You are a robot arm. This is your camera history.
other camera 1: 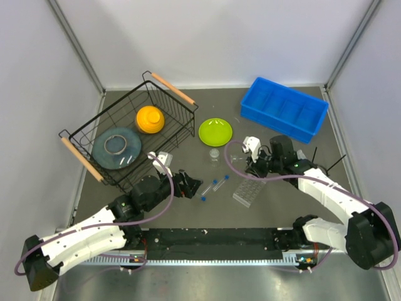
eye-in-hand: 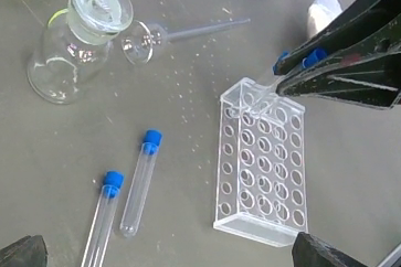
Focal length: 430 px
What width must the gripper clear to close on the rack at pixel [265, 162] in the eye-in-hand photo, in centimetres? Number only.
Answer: 7.8
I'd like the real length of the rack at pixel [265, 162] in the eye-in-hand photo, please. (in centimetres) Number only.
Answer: 13.9
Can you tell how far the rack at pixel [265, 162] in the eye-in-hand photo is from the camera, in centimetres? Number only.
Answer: 36.7
